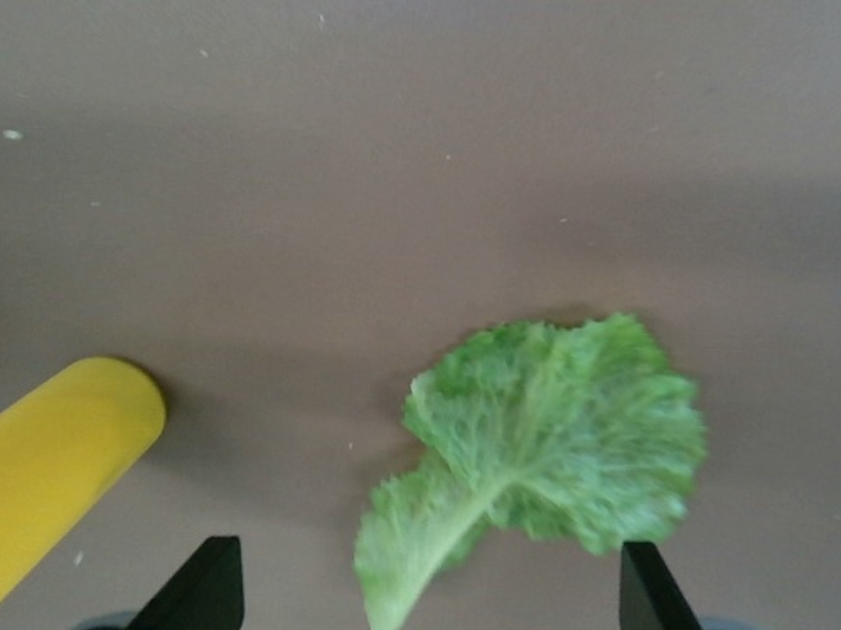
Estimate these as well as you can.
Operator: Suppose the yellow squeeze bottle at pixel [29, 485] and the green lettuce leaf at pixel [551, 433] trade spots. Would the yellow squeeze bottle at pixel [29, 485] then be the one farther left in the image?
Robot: No.
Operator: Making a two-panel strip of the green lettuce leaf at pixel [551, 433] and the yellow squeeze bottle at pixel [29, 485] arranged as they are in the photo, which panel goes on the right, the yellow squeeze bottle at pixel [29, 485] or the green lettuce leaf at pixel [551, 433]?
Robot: The green lettuce leaf.
